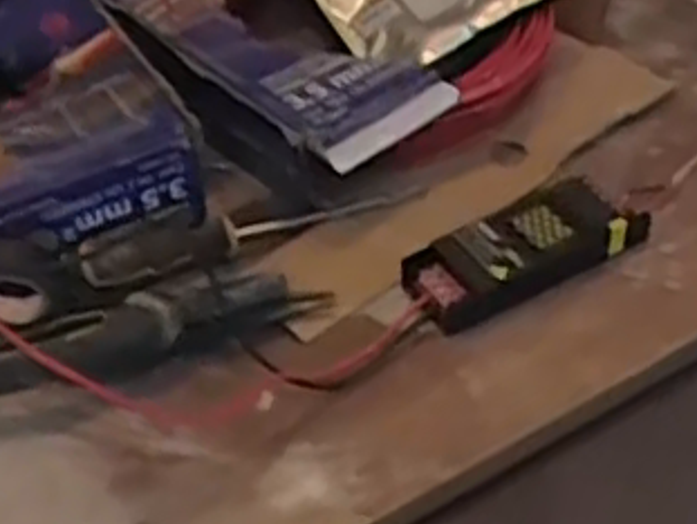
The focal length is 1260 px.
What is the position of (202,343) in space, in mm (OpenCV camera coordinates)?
(-83, 47, 718)

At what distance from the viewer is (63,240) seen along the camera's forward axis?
29.11 inches

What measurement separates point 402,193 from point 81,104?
0.20 m

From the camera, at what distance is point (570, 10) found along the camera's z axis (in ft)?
2.86

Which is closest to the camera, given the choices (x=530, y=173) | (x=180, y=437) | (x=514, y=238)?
(x=180, y=437)

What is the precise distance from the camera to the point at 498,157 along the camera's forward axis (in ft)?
2.63

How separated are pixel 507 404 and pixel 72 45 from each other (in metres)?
0.38

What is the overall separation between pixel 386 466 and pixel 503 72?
0.29 m

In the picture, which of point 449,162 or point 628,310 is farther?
point 449,162

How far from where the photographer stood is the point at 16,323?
2.393ft

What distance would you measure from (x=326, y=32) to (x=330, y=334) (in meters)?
0.26

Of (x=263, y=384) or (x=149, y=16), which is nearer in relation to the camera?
(x=263, y=384)

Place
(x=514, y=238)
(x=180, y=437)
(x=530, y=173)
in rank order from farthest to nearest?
1. (x=530, y=173)
2. (x=514, y=238)
3. (x=180, y=437)

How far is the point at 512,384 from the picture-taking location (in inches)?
26.14

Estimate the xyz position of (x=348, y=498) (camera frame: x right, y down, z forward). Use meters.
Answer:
(0.000, 0.118, 0.634)

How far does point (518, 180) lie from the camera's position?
0.81m

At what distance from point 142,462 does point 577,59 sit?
41.8 cm

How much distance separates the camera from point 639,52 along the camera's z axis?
2.920 ft

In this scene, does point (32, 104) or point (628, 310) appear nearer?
point (628, 310)

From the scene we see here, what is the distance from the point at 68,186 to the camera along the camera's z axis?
2.402 feet

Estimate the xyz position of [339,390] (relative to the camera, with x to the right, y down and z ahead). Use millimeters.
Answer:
(-5, 69, 681)

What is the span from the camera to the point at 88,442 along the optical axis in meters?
0.67

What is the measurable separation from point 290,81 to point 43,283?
0.20 m
